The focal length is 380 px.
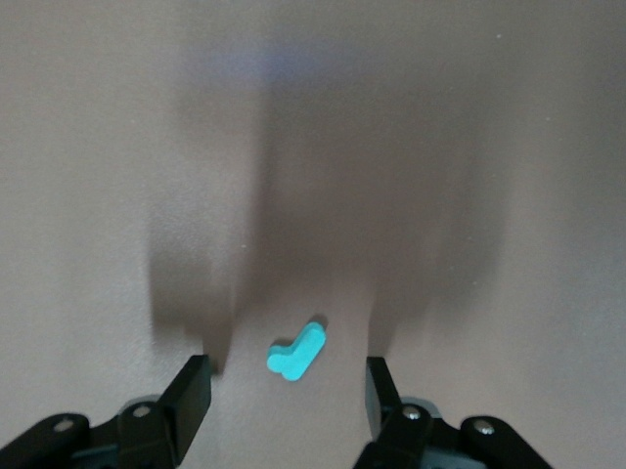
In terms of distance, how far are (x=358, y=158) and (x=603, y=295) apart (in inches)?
5.21

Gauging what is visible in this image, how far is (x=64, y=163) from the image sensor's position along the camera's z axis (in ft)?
0.475

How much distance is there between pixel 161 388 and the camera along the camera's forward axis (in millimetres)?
163

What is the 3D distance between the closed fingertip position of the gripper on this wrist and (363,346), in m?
0.034

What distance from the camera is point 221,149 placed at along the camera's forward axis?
14.9cm

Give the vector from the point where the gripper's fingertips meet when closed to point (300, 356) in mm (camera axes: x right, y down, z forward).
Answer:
(5, -9, -4)

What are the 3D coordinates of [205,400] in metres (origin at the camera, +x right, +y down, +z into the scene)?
(-0.044, 0.065, 0.150)

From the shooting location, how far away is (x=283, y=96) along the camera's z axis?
0.148 metres

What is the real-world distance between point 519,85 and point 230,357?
0.167 metres

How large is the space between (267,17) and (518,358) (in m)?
0.184

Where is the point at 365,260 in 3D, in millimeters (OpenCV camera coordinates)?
(21, 10, 161)

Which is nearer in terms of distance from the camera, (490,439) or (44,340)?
(490,439)

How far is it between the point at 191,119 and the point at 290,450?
151 millimetres

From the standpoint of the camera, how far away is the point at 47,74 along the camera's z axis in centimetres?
13.9

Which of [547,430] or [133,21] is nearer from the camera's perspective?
[133,21]

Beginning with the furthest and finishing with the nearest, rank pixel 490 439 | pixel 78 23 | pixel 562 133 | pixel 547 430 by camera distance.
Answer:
1. pixel 547 430
2. pixel 562 133
3. pixel 78 23
4. pixel 490 439

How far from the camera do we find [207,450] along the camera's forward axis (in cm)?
16.9

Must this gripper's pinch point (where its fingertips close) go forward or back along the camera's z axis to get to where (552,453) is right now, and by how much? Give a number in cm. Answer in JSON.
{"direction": "forward", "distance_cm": 2.2}

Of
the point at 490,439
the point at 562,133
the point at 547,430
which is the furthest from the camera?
the point at 547,430

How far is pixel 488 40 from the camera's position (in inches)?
5.96

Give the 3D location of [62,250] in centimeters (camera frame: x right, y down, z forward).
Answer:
(-10.1, 0.6, 15.0)

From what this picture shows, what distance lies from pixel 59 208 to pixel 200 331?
0.074 m

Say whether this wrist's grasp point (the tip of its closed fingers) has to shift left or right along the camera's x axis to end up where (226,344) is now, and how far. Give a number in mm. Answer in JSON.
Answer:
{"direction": "left", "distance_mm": 27}

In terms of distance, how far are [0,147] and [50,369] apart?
91mm

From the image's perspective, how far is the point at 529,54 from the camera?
154mm

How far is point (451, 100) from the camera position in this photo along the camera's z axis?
154 millimetres

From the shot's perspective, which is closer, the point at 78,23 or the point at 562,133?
the point at 78,23
